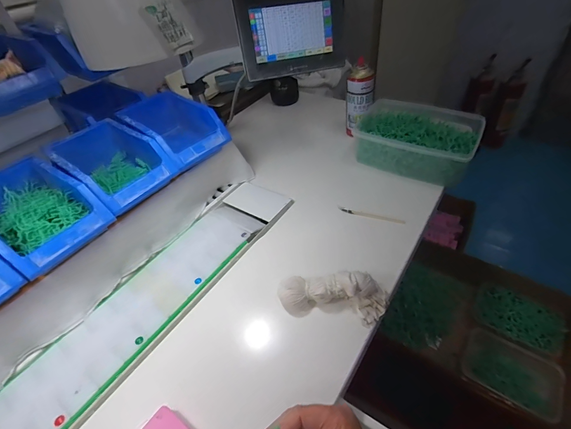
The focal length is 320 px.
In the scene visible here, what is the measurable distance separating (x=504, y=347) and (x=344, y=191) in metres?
0.459

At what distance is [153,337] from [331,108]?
728mm

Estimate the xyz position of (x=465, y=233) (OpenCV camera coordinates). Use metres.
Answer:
(0.881, 0.092, 1.505)

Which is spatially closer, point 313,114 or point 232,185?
point 232,185

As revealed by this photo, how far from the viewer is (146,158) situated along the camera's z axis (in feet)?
1.942

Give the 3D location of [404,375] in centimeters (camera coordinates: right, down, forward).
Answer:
(22.3, 29.7, 59.0)

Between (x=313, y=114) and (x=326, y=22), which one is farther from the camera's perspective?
(x=313, y=114)

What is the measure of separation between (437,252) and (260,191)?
458 mm

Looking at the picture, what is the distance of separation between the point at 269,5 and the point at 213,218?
40.0 centimetres

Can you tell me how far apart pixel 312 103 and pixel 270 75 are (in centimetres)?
38.1

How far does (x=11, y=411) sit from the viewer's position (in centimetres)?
44.1

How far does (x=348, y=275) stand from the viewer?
462 millimetres

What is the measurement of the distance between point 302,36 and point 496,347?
726 mm

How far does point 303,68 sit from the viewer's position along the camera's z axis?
0.614 metres

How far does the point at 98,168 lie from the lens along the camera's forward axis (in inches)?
23.98

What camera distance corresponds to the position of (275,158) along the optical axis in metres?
0.875

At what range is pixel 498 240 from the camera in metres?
1.447

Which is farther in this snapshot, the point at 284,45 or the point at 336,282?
the point at 284,45

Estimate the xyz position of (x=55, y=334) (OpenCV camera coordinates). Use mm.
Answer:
(-337, 175, 506)

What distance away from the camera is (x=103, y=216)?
1.593 ft

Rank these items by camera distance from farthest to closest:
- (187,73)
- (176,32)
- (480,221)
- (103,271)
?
(480,221) → (187,73) → (103,271) → (176,32)

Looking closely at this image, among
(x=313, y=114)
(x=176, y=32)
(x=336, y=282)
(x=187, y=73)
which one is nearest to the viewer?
(x=176, y=32)

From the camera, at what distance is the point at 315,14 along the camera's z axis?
0.577m
